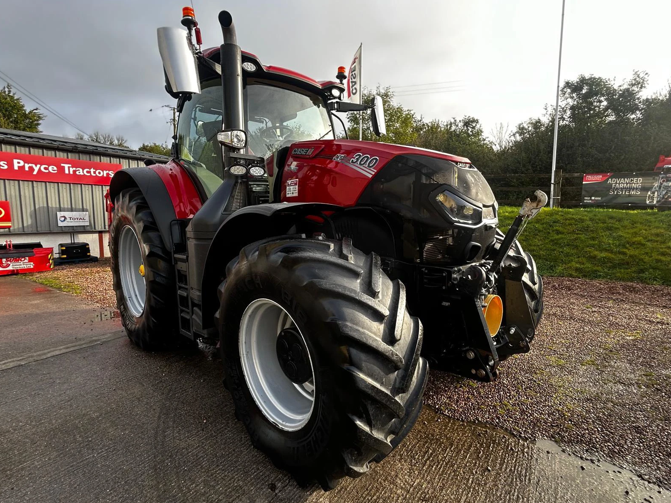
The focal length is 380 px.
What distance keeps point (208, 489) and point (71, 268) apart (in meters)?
8.84

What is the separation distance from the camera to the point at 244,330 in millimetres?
1945

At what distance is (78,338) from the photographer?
3.80 m

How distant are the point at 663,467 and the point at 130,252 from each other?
4205 millimetres

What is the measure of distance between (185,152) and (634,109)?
31382 millimetres

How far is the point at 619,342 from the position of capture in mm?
3510

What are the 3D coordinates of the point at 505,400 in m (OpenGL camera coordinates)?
(1.11, -0.97, -2.47)

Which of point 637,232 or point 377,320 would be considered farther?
point 637,232

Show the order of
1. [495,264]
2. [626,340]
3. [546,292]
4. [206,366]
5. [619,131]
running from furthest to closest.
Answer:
[619,131] → [546,292] → [626,340] → [206,366] → [495,264]

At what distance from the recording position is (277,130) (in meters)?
2.91

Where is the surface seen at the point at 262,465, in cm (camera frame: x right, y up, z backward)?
(-35, -104, -185)

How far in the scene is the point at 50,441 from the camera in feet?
6.75

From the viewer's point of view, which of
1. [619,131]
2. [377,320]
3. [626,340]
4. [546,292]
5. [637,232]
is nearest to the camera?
[377,320]

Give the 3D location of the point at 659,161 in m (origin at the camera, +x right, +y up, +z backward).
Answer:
(14.77, 4.08, -17.31)

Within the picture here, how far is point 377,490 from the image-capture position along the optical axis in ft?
5.52

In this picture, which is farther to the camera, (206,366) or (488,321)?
(206,366)

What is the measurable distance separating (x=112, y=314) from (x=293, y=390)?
3876mm

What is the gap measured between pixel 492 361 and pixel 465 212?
796mm

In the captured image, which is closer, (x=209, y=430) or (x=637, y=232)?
(x=209, y=430)

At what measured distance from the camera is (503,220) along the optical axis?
961cm

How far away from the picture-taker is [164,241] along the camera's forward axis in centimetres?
292

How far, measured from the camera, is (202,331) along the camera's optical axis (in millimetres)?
2429

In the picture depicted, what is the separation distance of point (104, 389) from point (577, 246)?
824 cm
